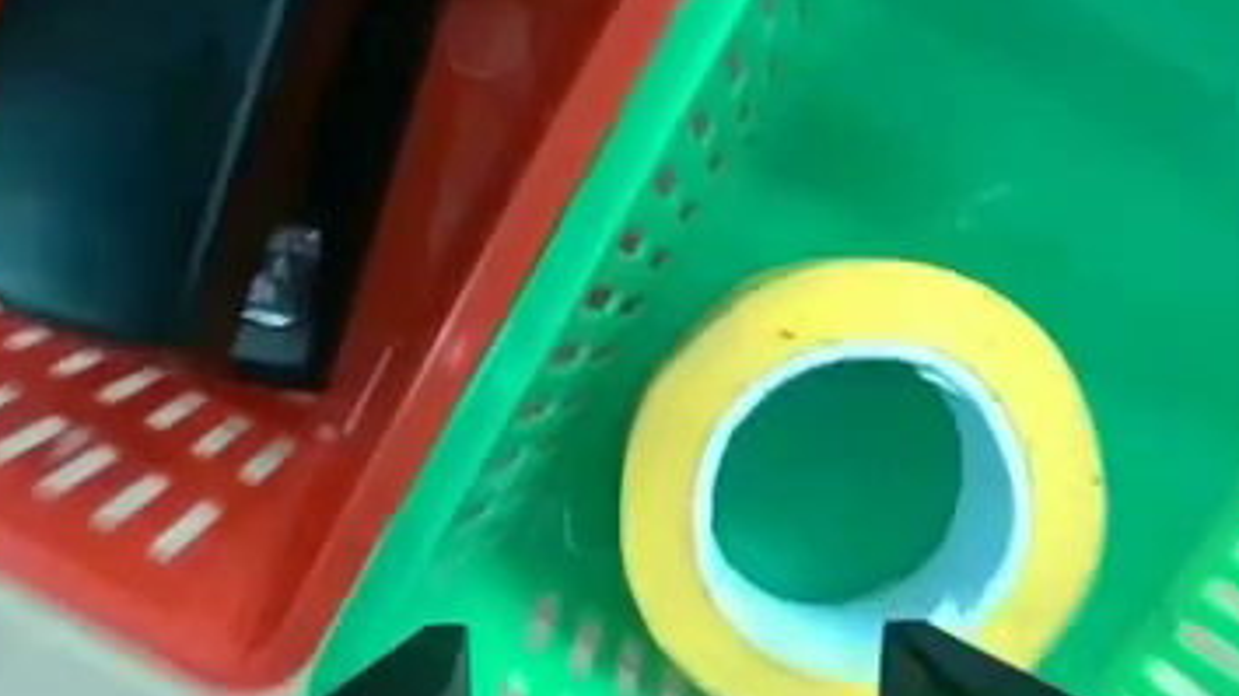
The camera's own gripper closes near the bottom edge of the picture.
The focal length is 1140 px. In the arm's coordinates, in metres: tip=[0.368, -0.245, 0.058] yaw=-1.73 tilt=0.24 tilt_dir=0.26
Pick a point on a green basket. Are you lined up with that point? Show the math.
Green basket: at (1237, 89)
Spot straight below the gripper: (694, 585)
Error right in the picture: about 0.073 m
Error up in the picture: about 0.063 m
Picture right, in the arm's axes = (cos(yaw), sin(yaw)) = (cos(-1.73), sin(-1.73)) = (-0.159, -0.987)
Picture up, in the arm's axes = (-sin(yaw), cos(yaw)) = (0.987, -0.159)
Move = error right * picture right + error up * picture up = 0.073 * (-0.159, -0.987) + 0.063 * (0.987, -0.159) = (0.051, -0.082) m
Target = tip + move = (0.368, -0.245) + (0.051, -0.082) = (0.419, -0.327) m
Distance to move = sqrt(0.051^2 + (-0.082)^2) = 0.097 m
Lined up (within 0.02 m)? 0.097 >= 0.02, so no
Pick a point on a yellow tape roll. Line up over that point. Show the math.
Yellow tape roll: at (778, 652)
Spot straight below the gripper: (694, 585)
Error right in the picture: about 0.012 m
Error up in the picture: about -0.010 m
Picture right, in the arm's axes = (cos(yaw), sin(yaw)) = (cos(-1.73), sin(-1.73)) = (-0.159, -0.987)
Picture up, in the arm's axes = (-sin(yaw), cos(yaw)) = (0.987, -0.159)
Move = error right * picture right + error up * picture up = 0.012 * (-0.159, -0.987) + (-0.010) * (0.987, -0.159) = (-0.012, -0.010) m
Target = tip + move = (0.368, -0.245) + (-0.012, -0.010) = (0.356, -0.255) m
Distance to move = sqrt((-0.012)^2 + (-0.010)^2) = 0.016 m
Lined up already (within 0.02 m)? 0.016 < 0.02, so yes
